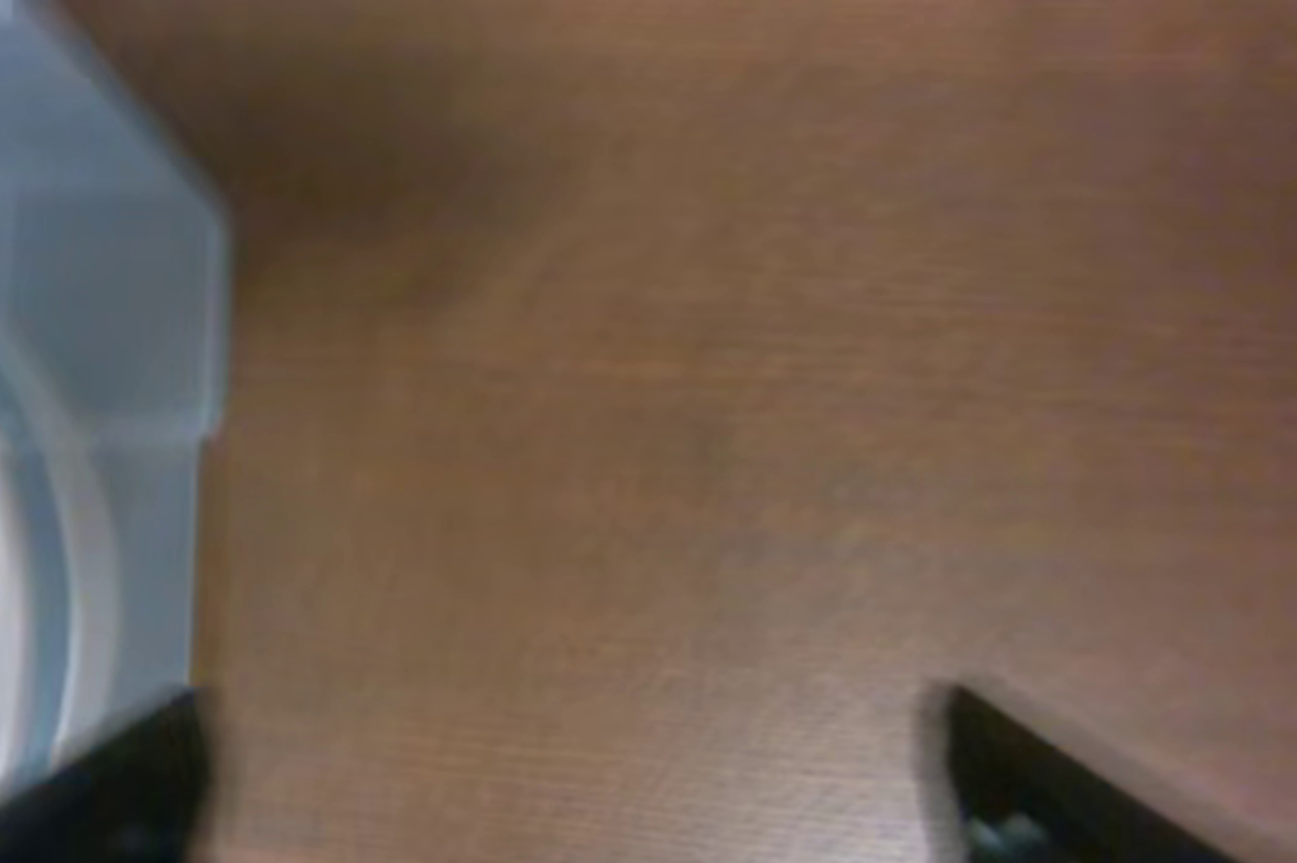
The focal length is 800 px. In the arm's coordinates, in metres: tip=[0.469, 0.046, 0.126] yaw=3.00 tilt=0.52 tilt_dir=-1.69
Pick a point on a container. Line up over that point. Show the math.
Container: at (3, 231)
Where the gripper would land: (564, 605)
Offset right in the image ≈ -0.168 m
Offset up in the image ≈ 0.110 m
Image right, in the arm's axes = (cos(yaw), sin(yaw)) = (cos(3.00), sin(3.00)) = (-0.990, 0.141)
Image up, in the arm's axes = (-sin(yaw), cos(yaw)) = (-0.141, -0.990)
Move = offset right · image right + offset up · image up = -0.168 · (-0.990, 0.141) + 0.110 · (-0.141, -0.990) = (0.151, -0.133) m
New position = tip + move = (0.469, 0.046) + (0.151, -0.133) = (0.620, -0.087) m
Distance to move = √(0.151² + (-0.133)²) = 0.201 m
Lined up to begin with (within 0.02 m)? 0.201 ≥ 0.02, so no
